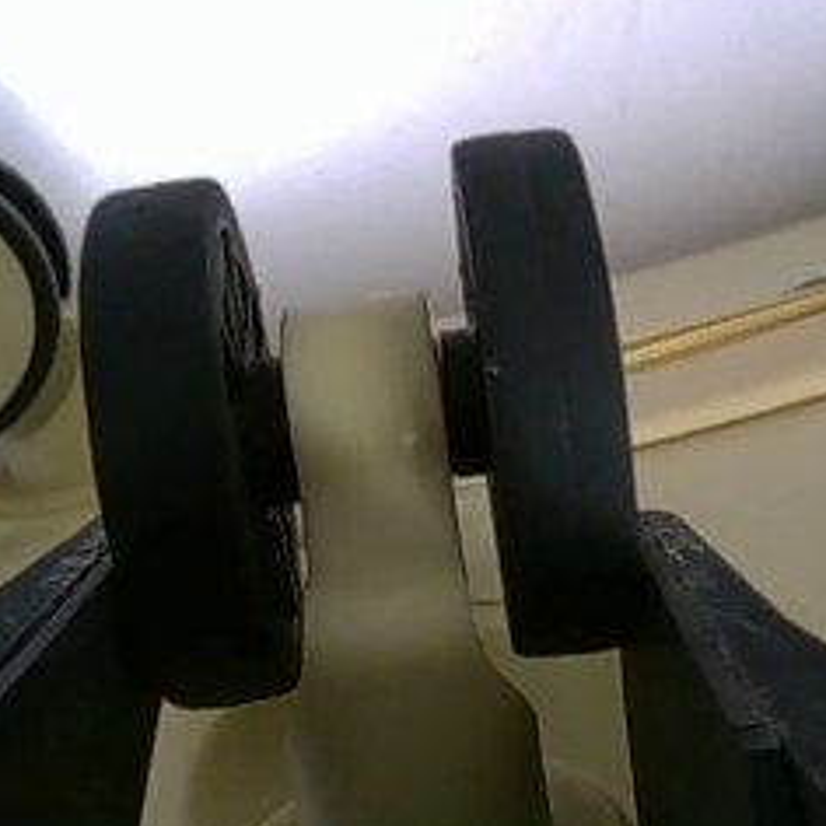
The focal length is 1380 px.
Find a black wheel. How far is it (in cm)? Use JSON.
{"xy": [176, 369], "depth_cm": 11.8}
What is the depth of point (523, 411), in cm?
12.3
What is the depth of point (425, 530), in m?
0.131
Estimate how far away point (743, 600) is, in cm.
11.2
